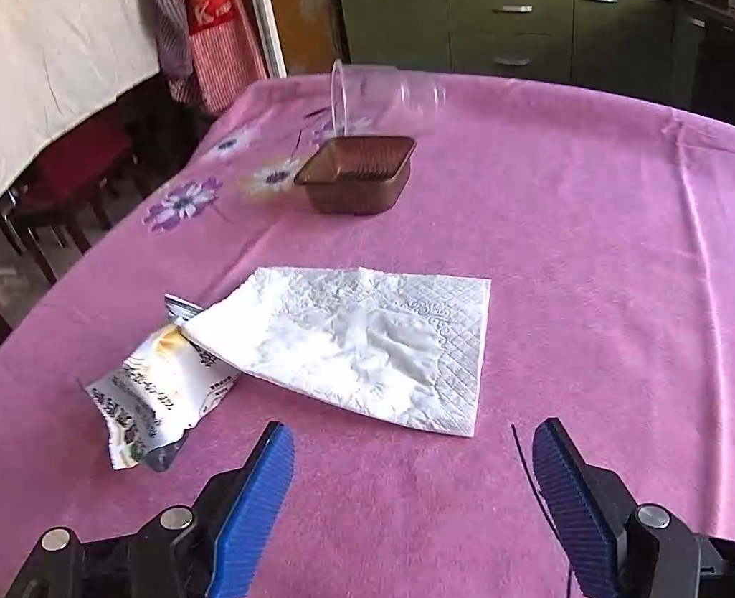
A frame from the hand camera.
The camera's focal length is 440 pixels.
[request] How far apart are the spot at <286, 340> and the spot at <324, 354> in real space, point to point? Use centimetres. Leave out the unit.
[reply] 2.0
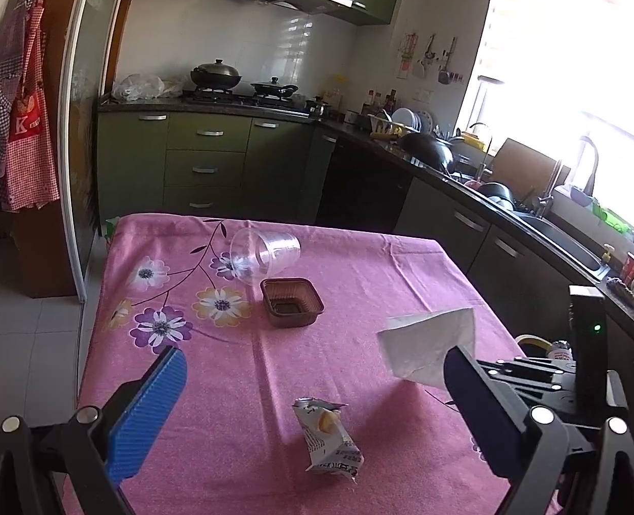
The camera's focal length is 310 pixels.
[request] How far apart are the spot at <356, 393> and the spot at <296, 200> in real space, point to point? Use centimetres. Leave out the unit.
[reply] 182.9
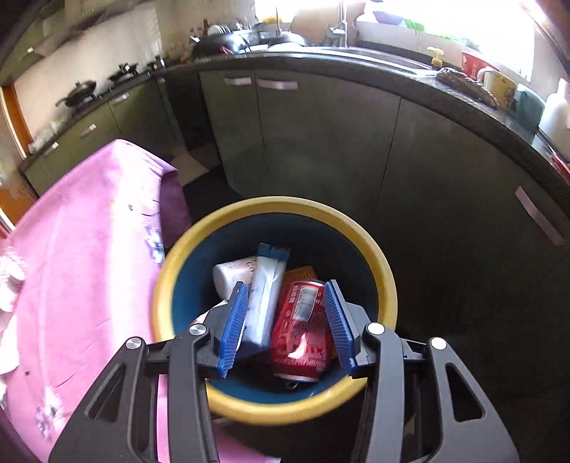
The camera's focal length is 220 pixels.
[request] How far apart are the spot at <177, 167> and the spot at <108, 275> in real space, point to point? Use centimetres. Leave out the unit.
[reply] 153.0
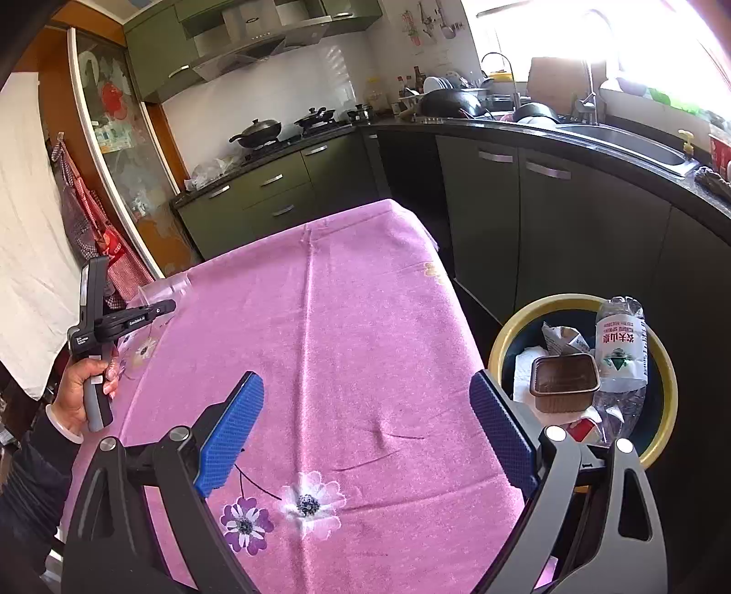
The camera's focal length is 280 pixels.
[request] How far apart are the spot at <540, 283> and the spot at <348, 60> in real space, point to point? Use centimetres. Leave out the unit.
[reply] 214.4
